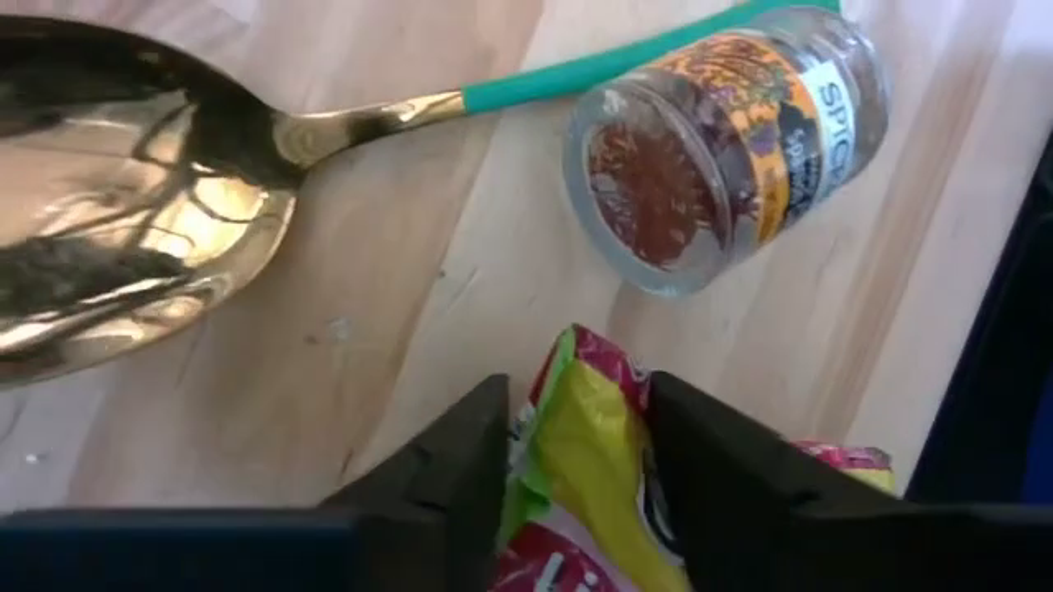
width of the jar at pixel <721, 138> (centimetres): 3.5
